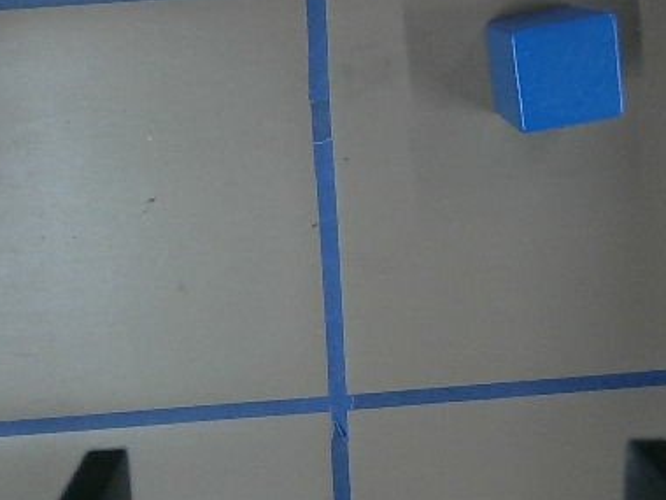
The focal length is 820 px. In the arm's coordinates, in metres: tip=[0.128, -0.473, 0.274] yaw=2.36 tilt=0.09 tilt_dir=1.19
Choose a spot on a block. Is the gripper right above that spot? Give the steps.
Block: pixel (551, 58)
Where the gripper would land: (317, 177)
Offset right in the picture ~ 0.106 m
Offset up in the picture ~ 0.063 m
Picture right, in the arm's axes = (cos(yaw), sin(yaw)) = (cos(2.36), sin(2.36)) = (-0.710, 0.704)
Picture up, in the arm's axes = (-sin(yaw), cos(yaw)) = (-0.704, -0.710)
Move = offset right * picture right + offset up * picture up = 0.106 * (-0.710, 0.704) + 0.063 * (-0.704, -0.710) = (-0.120, 0.030) m
New position = tip + move = (0.128, -0.473) + (-0.120, 0.030) = (0.008, -0.443) m
Distance to move = sqrt((-0.120)**2 + 0.030**2) = 0.124 m
Lined up (within 0.02 m)? 0.124 >= 0.02, so no
